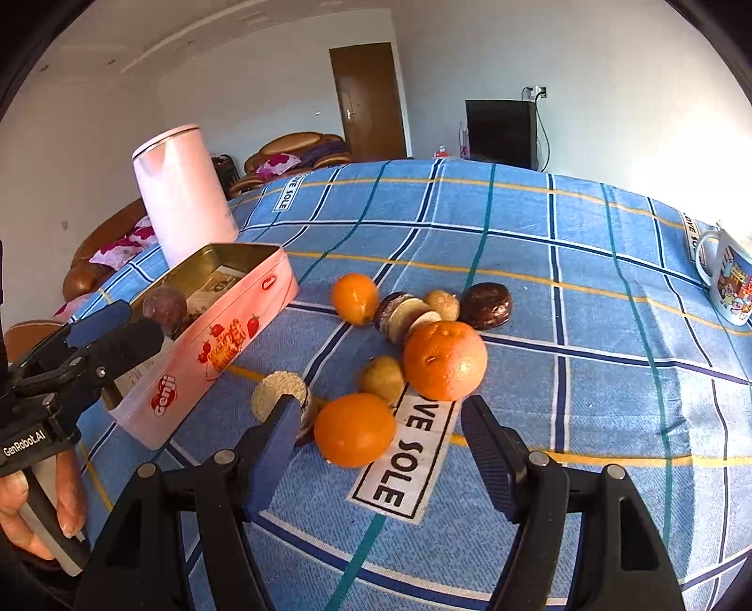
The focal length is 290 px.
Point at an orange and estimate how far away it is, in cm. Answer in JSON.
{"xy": [445, 359], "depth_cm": 14.0}
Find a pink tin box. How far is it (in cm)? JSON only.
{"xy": [158, 393], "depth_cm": 14.7}
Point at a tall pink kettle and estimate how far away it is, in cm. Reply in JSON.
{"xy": [178, 183], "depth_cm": 29.9}
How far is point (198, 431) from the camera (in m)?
0.157
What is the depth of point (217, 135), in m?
3.044
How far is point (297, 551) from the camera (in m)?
0.101
